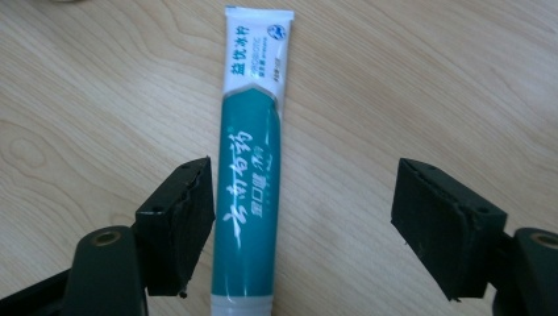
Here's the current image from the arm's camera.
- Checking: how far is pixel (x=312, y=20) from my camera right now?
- about 20.1 cm
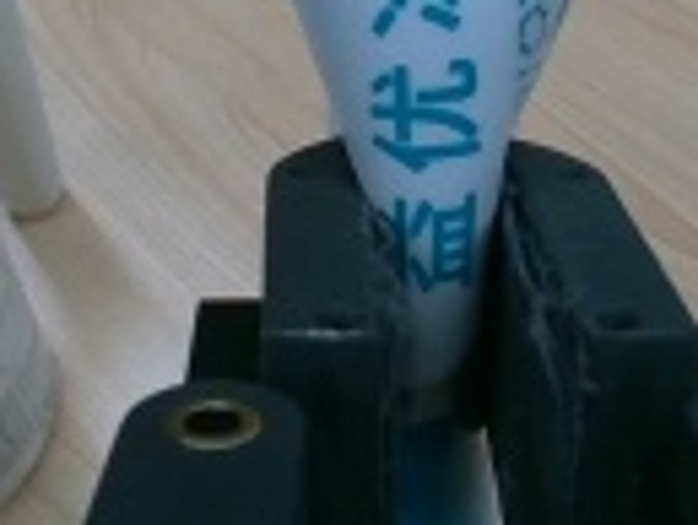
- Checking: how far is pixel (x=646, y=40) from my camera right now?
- about 34.9 cm
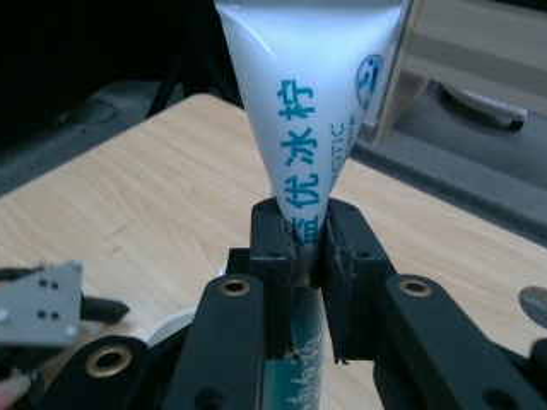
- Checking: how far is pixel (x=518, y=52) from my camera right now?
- about 112.5 cm
